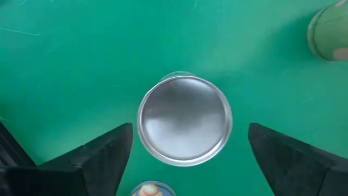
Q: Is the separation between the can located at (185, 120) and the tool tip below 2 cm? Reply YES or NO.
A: YES
